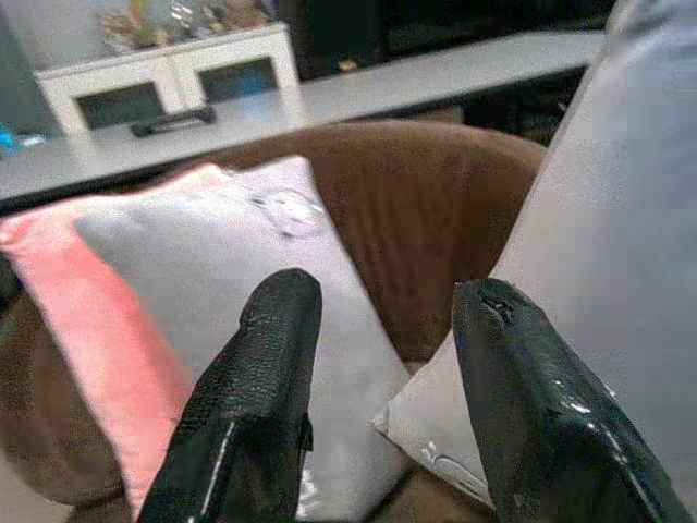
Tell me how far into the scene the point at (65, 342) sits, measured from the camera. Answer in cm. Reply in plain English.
The camera sees the point at (65, 342) at a depth of 50.3 cm.

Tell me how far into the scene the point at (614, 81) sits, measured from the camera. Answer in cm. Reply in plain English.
The camera sees the point at (614, 81) at a depth of 22.0 cm.

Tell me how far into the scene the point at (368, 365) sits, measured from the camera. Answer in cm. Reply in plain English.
The camera sees the point at (368, 365) at a depth of 48.1 cm.

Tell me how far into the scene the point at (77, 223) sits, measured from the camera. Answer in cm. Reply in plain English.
The camera sees the point at (77, 223) at a depth of 44.1 cm.

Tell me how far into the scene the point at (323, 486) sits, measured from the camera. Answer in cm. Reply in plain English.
The camera sees the point at (323, 486) at a depth of 43.5 cm.

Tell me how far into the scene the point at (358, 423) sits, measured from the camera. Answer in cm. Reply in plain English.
The camera sees the point at (358, 423) at a depth of 45.7 cm.

